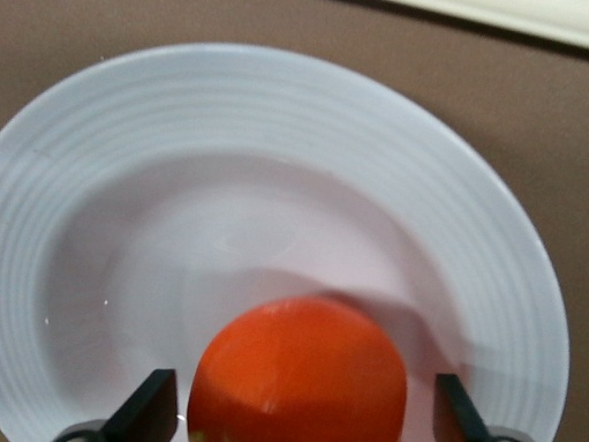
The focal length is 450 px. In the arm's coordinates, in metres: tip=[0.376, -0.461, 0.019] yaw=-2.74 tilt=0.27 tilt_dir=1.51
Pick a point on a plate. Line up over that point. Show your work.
Plate: at (250, 121)
Where the gripper would land: (306, 399)
Gap right in the image ≈ -0.011 m
Gap up in the image ≈ 0.100 m
Image right, in the arm's axes = (cos(yaw), sin(yaw)) = (cos(-2.74), sin(-2.74)) = (-0.920, -0.391)
Image up, in the arm's axes = (-sin(yaw), cos(yaw)) = (0.391, -0.920)
Move = gap right * image right + gap up * image up = -0.011 * (-0.920, -0.391) + 0.100 * (0.391, -0.920) = (0.049, -0.088) m
Goal = tip + move = (0.376, -0.461) + (0.049, -0.088) = (0.425, -0.549) m
Length of the move = sqrt(0.049^2 + (-0.088)^2) = 0.101 m
Lined up before the move (within 0.02 m)? 0.101 >= 0.02, so no
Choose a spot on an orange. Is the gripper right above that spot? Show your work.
Orange: at (297, 392)
Where the gripper would land: (306, 399)
Gap right in the image ≈ 0.004 m
Gap up in the image ≈ 0.025 m
Image right, in the arm's axes = (cos(yaw), sin(yaw)) = (cos(-2.74), sin(-2.74)) = (-0.920, -0.391)
Image up, in the arm's axes = (-sin(yaw), cos(yaw)) = (0.391, -0.920)
Move = gap right * image right + gap up * image up = 0.004 * (-0.920, -0.391) + 0.025 * (0.391, -0.920) = (0.006, -0.025) m
Goal = tip + move = (0.376, -0.461) + (0.006, -0.025) = (0.382, -0.486) m
Length of the move = sqrt(0.006^2 + (-0.025)^2) = 0.026 m
Lined up (within 0.02 m)? 0.026 >= 0.02, so no
